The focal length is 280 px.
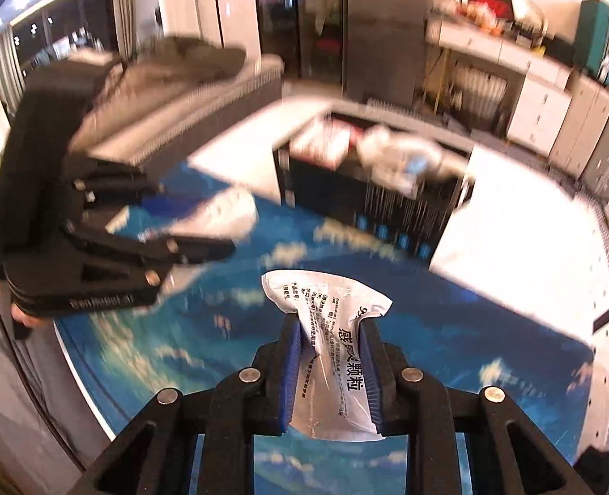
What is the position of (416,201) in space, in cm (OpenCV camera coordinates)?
(10.0, -4.2, 23.1)

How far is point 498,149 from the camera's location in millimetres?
1345

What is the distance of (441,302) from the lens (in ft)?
0.737

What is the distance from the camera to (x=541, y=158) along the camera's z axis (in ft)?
4.078

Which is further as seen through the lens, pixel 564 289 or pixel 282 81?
pixel 282 81

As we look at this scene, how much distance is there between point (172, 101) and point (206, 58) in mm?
224

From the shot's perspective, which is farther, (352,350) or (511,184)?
(511,184)

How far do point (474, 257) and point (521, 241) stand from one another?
0.084m

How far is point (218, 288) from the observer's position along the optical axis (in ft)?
0.841

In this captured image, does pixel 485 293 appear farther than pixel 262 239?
No

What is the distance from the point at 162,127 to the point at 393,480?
39.27 inches

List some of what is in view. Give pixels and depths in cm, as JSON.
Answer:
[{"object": "white pouch", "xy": [330, 349], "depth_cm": 11.6}]

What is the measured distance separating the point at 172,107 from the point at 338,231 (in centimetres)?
88.7

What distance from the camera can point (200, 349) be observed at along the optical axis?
8.68 inches

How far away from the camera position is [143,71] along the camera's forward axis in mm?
775

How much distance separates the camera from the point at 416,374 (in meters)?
0.073

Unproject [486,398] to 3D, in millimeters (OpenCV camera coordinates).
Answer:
(52, 44, 58)

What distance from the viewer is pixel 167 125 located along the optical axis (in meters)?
0.772
